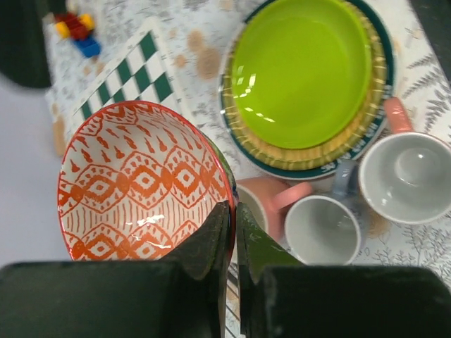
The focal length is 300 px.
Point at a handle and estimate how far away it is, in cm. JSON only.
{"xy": [401, 124], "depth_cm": 23.7}
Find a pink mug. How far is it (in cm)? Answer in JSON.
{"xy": [266, 193], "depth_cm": 29.8}
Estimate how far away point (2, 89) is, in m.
0.661
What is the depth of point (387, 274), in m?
0.033
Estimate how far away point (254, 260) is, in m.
0.078
